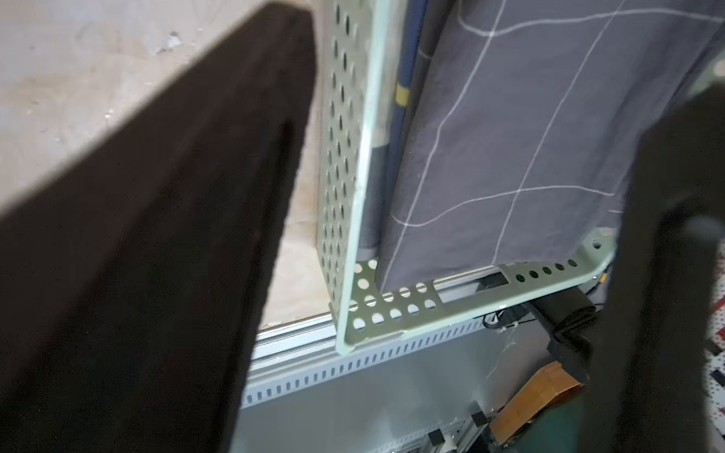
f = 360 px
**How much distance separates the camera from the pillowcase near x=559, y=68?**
Roughly 0.210 metres from the viewpoint.

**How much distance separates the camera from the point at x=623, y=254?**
Roughly 0.076 metres from the viewpoint.

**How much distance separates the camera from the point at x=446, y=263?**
Roughly 0.282 metres from the viewpoint.

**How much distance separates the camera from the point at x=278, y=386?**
Roughly 0.377 metres from the viewpoint.

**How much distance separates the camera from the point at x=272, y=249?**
Roughly 0.084 metres from the viewpoint.

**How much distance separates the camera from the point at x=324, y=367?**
Roughly 0.391 metres from the viewpoint.

